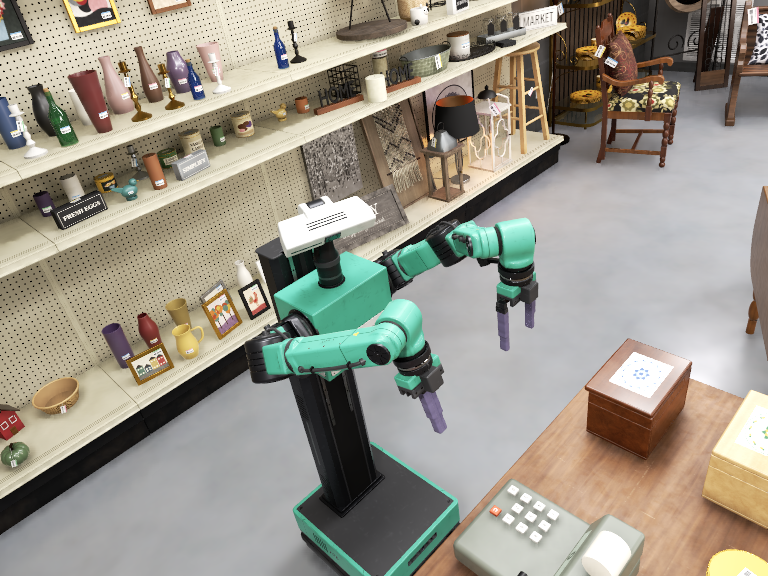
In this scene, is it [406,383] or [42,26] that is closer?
[406,383]

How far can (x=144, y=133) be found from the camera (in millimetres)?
2306

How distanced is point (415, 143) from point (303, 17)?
1.122 meters

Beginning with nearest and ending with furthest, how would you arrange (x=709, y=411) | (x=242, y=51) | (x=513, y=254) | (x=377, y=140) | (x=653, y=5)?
(x=513, y=254) < (x=709, y=411) < (x=242, y=51) < (x=377, y=140) < (x=653, y=5)

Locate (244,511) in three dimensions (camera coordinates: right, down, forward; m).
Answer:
(-0.561, 0.899, 2.351)

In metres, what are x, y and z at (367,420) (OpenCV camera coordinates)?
(-0.075, 0.606, 2.672)

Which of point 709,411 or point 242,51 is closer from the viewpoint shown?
point 709,411

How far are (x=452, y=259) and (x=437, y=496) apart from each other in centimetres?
101.2

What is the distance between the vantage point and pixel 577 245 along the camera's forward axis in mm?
3668

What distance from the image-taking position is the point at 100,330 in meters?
2.908

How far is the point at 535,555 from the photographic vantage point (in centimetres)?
106.3

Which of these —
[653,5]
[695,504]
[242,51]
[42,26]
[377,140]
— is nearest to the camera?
[695,504]

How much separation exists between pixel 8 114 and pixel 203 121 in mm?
915

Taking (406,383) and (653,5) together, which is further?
(653,5)

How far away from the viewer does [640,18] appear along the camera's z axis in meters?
6.174

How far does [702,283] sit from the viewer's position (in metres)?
3.164

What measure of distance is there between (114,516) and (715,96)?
5.940 m

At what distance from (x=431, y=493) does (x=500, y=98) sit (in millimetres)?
3553

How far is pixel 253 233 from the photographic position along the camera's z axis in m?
3.382

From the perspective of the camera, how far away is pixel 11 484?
92.76 inches

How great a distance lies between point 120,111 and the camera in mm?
2510

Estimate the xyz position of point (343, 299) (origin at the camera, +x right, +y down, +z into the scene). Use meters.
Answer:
(-0.097, 0.028, 1.404)

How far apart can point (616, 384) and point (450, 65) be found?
2.838 metres
